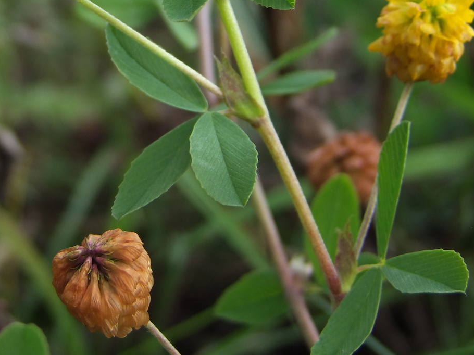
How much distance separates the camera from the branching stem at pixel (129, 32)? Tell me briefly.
12.9 cm or so.

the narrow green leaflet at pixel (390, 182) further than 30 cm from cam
no

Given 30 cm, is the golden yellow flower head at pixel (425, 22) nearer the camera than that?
yes

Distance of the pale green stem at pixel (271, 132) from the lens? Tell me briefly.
Looks like 13.3 cm.

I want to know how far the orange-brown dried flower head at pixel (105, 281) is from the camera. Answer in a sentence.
It's about 12.4 cm away.

